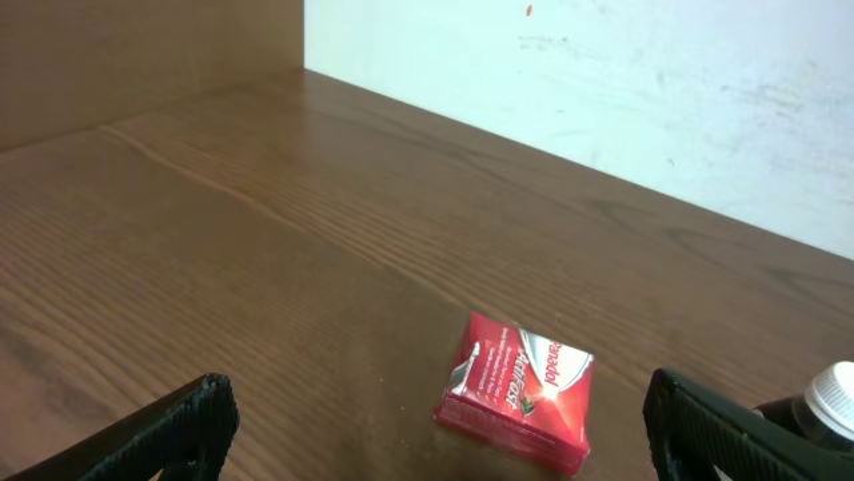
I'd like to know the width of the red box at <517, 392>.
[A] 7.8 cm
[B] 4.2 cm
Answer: A
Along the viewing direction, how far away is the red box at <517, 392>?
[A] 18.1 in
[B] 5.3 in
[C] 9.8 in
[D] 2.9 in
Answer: C
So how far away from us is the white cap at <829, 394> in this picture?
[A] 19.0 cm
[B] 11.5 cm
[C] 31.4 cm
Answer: A
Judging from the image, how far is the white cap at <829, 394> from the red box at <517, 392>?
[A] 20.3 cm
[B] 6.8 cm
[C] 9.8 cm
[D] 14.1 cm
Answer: D
